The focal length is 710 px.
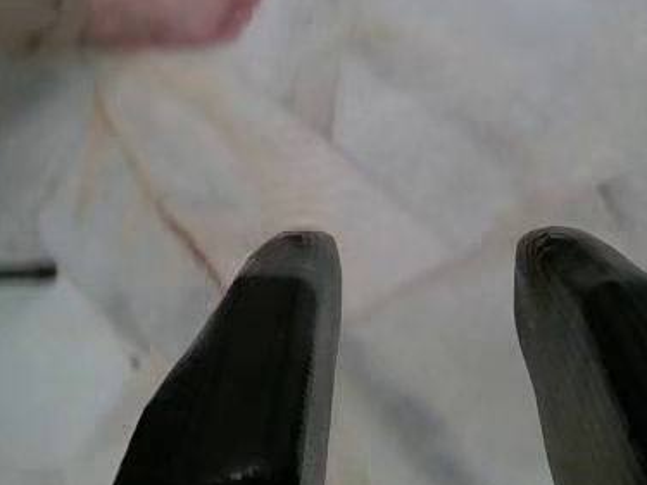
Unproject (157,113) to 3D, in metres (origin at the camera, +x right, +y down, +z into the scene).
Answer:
(-0.194, -0.153, 0.842)

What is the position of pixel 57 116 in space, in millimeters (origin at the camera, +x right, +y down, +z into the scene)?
(-325, -155, 885)

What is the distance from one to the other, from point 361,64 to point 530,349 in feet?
2.28

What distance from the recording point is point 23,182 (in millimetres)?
893

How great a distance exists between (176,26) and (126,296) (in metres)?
0.32

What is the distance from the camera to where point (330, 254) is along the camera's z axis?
90 millimetres

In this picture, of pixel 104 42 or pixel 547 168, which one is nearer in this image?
pixel 547 168

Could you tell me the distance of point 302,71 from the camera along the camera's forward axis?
0.78m

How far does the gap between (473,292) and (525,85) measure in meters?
0.21

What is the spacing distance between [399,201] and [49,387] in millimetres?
479

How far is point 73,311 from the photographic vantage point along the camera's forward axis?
2.837 feet

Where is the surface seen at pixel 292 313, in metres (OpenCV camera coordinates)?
(-0.003, 0.007, 0.071)

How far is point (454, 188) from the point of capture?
0.71 metres

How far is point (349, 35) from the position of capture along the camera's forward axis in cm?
76.2

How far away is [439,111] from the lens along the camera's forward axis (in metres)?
0.72

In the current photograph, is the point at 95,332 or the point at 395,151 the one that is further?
the point at 95,332

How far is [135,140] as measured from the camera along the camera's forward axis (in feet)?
2.79

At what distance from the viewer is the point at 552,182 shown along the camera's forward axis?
2.223 ft

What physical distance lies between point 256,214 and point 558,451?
2.346 ft

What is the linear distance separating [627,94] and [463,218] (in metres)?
0.20

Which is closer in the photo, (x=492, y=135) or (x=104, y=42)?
(x=492, y=135)
